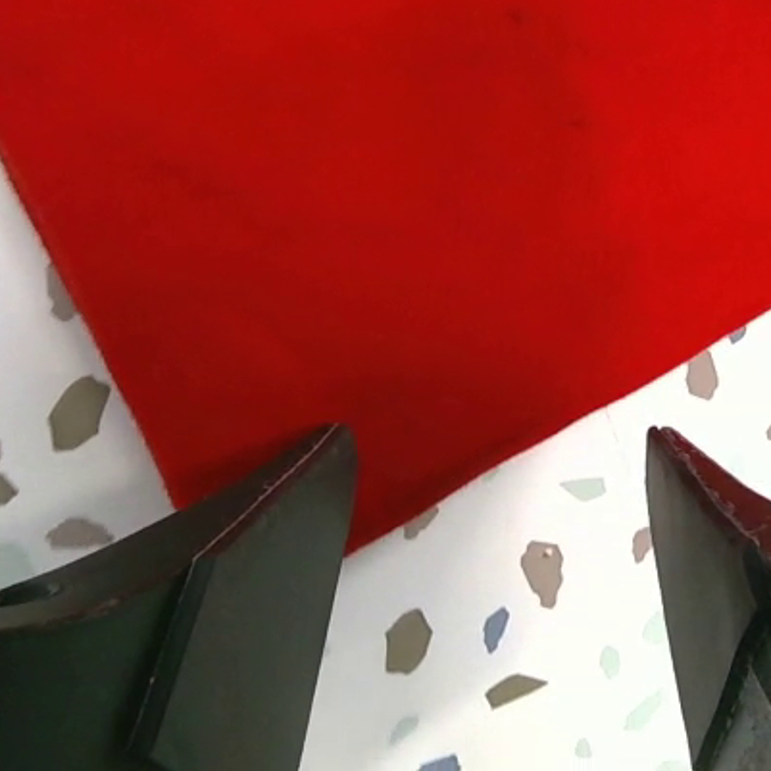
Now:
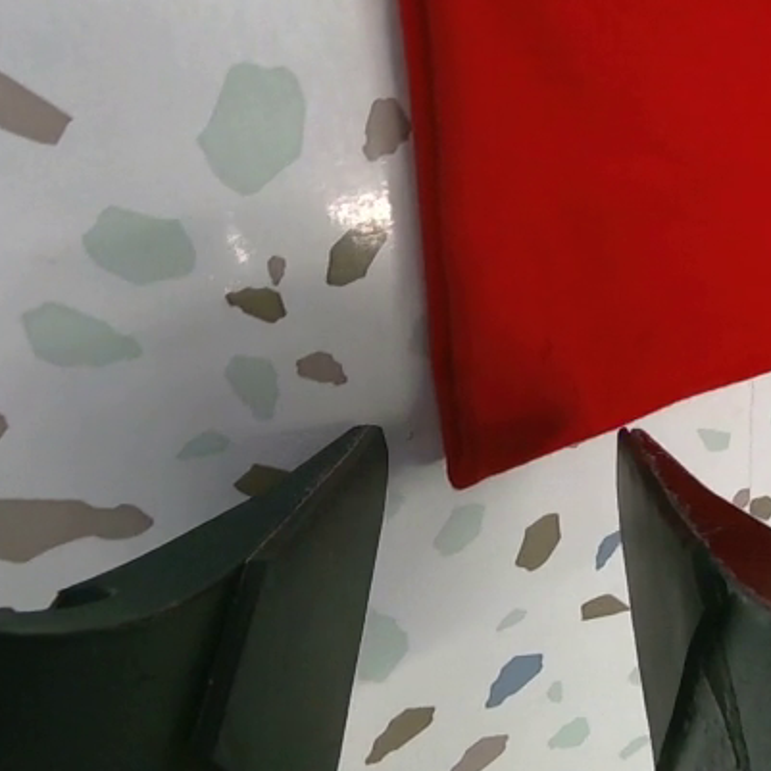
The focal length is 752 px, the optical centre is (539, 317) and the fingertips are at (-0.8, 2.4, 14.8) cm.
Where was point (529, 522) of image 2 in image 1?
[387, 625]
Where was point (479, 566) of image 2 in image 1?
[345, 683]
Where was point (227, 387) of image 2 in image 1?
out of view
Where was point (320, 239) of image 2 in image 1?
[32, 410]
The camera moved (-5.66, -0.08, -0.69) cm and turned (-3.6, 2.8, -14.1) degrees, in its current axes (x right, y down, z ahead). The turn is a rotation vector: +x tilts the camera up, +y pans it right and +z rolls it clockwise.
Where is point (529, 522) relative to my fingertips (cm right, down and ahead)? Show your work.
In image 1: (387, 625)
Lens distortion: small
Without the rotation = (387, 625) rotated by (3.6, -2.8, 14.1) degrees = (288, 525)
Shift in x = 288 - 529 = -241 px
Pixels from centre = 288 - 539 = -251 px
Depth = (focal length * move right - pixels from centre * move ahead) / shift = (752 * (-5.66) - (-251) * (-0.69)) / (-241) = (-4256.32 - 173.19) / (-241) = -4429.51 / (-241) = 18.4 cm
Right of the camera = (x - centre x) * depth / focal length = (529 - 539) * 18.4 / 752 = -0.2 cm
Down from the camera = (y - centre y) * depth / focal length = (522 - 317) * 18.4 / 752 = 5.0 cm
Offset = (right, down, depth) - fingertips = (-0.2, 5.0, 18.4) - (-0.8, 2.4, 14.8) = (0.6, 2.6, 3.6) cm
Between the fingers? no
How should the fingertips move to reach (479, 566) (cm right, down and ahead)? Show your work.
In image 1: (345, 683)
Lens distortion: small
Without the rotation = (345, 683) rotated by (3.6, -2.8, 14.1) degrees = (234, 571)
Shift in x = 234 - 479 = -245 px
Pixels from centre = 234 - 539 = -305 px
Depth = (focal length * move right - pixels from centre * move ahead) / shift = (752 * (-5.66) - (-305) * (-0.69)) / (-245) = (-4256.32 - 210.45) / (-245) = -4466.77 / (-245) = 18.2 cm
Right of the camera = (x - centre x) * depth / focal length = (479 - 539) * 18.2 / 752 = -1.5 cm
Down from the camera = (y - centre y) * depth / focal length = (566 - 317) * 18.2 / 752 = 6.0 cm
Offset = (right, down, depth) - fingertips = (-1.5, 6.0, 18.2) - (-0.8, 2.4, 14.8) = (-0.7, 3.6, 3.4) cm
Between the fingers? no
